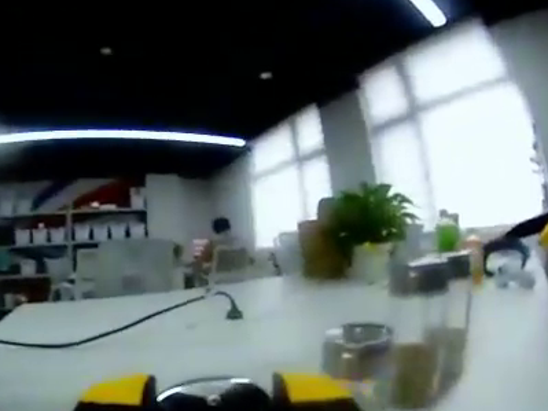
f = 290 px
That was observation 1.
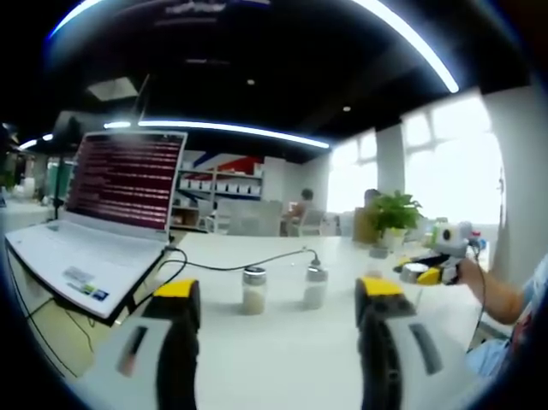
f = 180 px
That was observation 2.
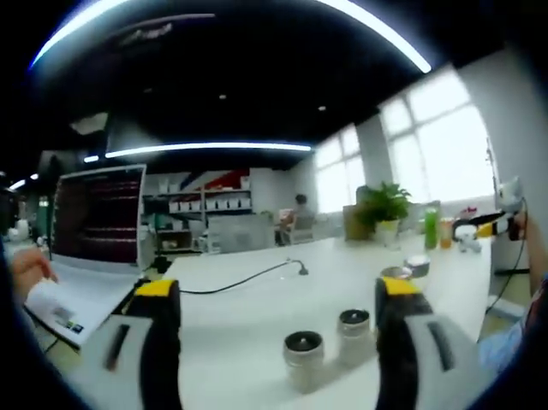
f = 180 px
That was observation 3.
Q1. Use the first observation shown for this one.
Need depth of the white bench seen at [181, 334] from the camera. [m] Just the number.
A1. 0.4

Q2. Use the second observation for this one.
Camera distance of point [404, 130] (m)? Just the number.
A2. 2.3

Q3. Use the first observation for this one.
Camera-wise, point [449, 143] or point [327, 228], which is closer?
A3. point [327, 228]

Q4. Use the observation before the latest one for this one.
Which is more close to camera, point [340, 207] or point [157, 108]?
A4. point [157, 108]

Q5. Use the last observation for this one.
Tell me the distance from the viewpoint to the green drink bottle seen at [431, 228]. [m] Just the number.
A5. 0.6

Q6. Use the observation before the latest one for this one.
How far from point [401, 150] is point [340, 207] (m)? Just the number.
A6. 2.0

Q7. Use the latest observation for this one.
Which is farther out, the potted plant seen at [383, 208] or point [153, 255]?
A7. point [153, 255]

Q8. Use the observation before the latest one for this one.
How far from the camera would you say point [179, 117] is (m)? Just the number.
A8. 3.3

